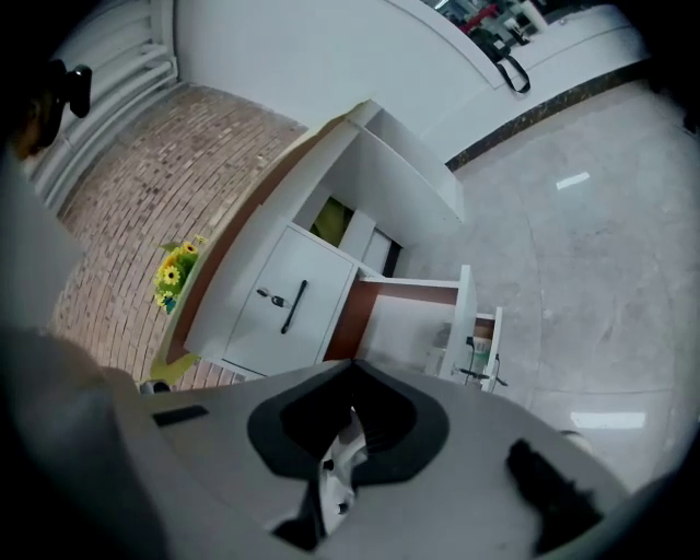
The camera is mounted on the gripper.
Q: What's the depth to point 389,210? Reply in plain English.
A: Relative to the camera, point 389,210 sits at a depth of 0.849 m.
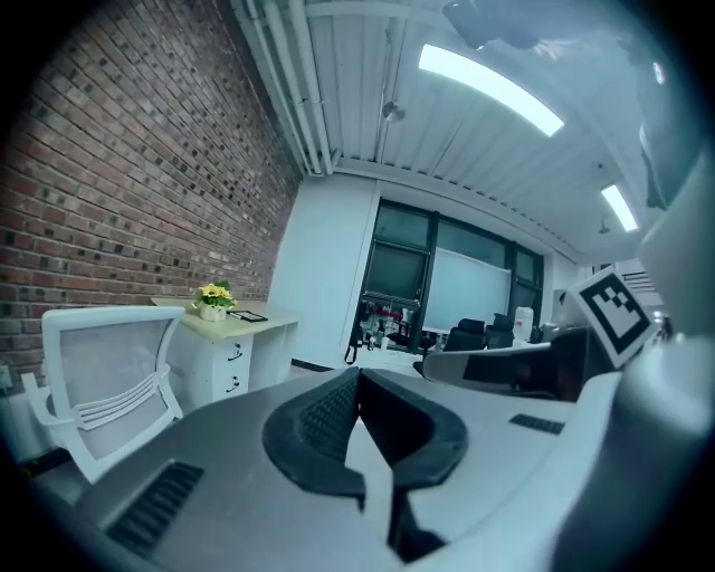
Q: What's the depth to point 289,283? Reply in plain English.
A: Relative to the camera, point 289,283 sits at a depth of 2.058 m.
